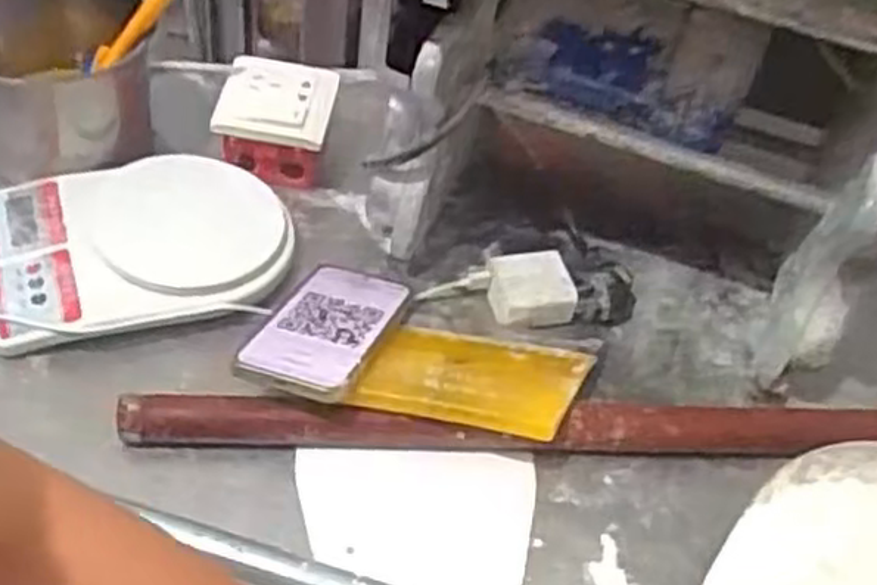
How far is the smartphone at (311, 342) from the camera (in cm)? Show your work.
Edges: (235, 365), (409, 291)
Actual size across the view ≈ 13.1 cm
Size in pixels = sqrt((409 - 235)^2 + (365 - 291)^2) = 189 px
Focal length ≈ 980 px
Depth = focal length * actual size / size in pixels = 980 * 13.1 / 189 = 67.9 cm
